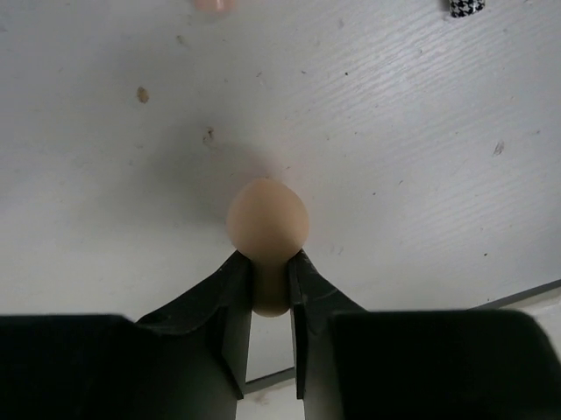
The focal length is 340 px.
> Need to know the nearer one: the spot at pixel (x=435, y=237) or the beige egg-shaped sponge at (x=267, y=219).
The beige egg-shaped sponge at (x=267, y=219)
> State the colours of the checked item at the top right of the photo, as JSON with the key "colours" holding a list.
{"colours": ["black", "white"]}
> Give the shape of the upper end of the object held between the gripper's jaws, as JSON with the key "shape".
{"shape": "round"}
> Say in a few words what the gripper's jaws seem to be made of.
Dark plastic or rubber
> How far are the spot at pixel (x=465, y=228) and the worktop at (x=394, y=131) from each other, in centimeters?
7.3 centimeters
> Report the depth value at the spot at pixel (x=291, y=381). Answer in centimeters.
26.3 centimeters
